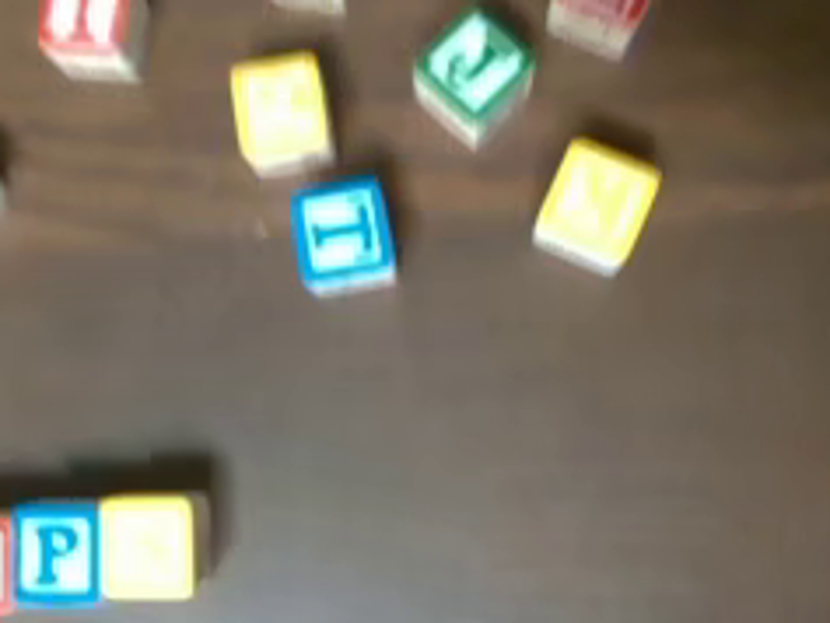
If every pixel's x is replaced by image width minus x, does the yellow-faced cube near (281, 117) then sit to the left or right of the green-edged cube near (478, 64)?
Right
Which direction, right or left, would the green-edged cube near (478, 64) need to go to end up on the other side of the blue cube near (344, 239) as seen by the camera?
Left
Moving the yellow-faced cube near (281, 117) which way, right or left, would make it more off-centre in the picture?
Left
